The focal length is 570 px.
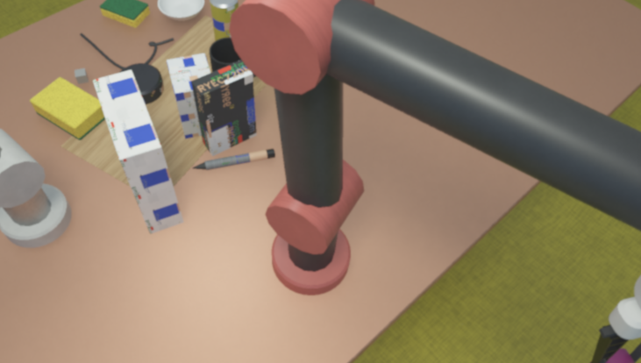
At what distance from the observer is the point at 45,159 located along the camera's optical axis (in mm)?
1009

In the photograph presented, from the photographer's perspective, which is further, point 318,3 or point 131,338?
point 131,338

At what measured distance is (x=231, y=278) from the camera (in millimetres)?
900

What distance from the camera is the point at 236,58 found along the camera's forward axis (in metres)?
1.100

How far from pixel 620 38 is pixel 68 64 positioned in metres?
1.192

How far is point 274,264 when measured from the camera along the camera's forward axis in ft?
2.899

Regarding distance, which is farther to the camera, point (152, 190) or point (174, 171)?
point (174, 171)

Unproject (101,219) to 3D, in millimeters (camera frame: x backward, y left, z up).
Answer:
(-947, 367, -64)

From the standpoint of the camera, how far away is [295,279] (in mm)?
868

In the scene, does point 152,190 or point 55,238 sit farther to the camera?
point 55,238

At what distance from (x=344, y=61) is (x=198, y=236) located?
532 millimetres

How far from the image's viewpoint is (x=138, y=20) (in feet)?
3.959

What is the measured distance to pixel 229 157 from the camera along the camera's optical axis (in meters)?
1.012

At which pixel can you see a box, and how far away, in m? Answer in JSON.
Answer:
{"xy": [138, 150], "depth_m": 0.773}

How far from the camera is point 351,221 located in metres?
0.971

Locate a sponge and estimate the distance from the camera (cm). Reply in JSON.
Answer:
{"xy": [68, 108], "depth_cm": 102.7}

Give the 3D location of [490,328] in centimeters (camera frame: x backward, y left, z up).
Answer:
(-157.9, -47.8, -41.3)

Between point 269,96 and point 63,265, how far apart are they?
48.4cm

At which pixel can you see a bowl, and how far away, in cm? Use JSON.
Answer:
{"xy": [181, 3], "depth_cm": 125.3}

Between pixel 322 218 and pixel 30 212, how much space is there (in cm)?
47.2
